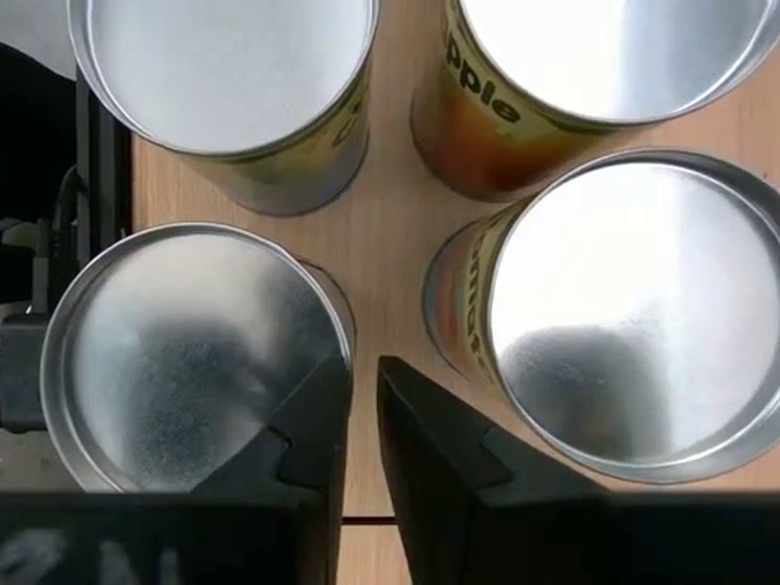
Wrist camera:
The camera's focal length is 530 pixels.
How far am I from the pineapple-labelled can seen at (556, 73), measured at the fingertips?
0.075 m.
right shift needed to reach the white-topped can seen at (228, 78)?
No.
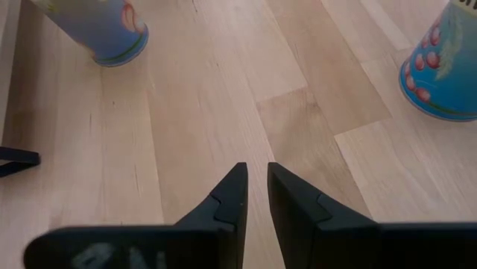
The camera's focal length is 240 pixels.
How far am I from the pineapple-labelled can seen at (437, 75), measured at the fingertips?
0.139 m.
